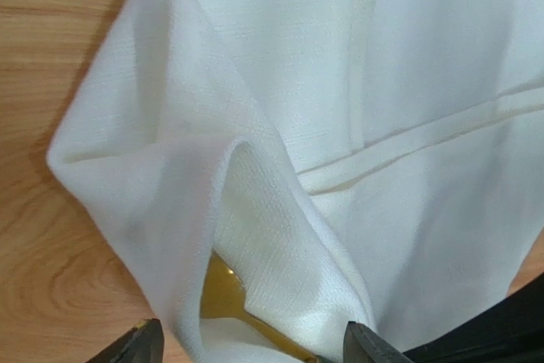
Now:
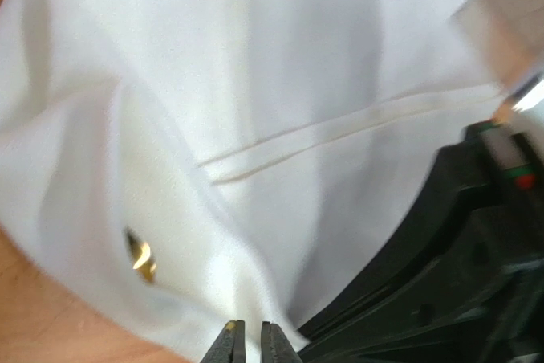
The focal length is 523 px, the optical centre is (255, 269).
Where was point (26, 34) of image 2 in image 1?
[150, 22]
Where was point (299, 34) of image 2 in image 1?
[423, 24]
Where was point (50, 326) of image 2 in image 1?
[149, 314]
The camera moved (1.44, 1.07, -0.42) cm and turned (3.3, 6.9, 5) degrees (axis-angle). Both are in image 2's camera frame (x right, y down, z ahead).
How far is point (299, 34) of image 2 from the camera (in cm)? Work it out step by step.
In image 1: (423, 24)
Lens distortion: small
With the camera's turn undone = (423, 24) rotated by (-3.3, -6.9, -5) degrees = (333, 56)
Disparity in x = 333 - 299 = 34 px
Pixels from centre = 333 - 255 = 78 px
Depth = (focal length * move right - pixels from centre * move ahead) / disparity = (523 * 1.44 - 78 * (-0.42)) / 34 = (753.12 - (-32.76)) / 34 = 785.88 / 34 = 23.1 cm
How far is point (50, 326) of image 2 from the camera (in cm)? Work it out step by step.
In image 1: (149, 314)
Lens distortion: small
With the camera's turn undone = (149, 314) rotated by (-3.3, -6.9, -5) degrees = (86, 359)
Disparity in x = 86 - 50 = 36 px
Pixels from centre = 86 - 255 = -169 px
Depth = (focal length * move right - pixels from centre * move ahead) / disparity = (523 * 1.44 - (-169) * (-0.42)) / 36 = (753.12 - 70.98) / 36 = 682.14 / 36 = 18.9 cm
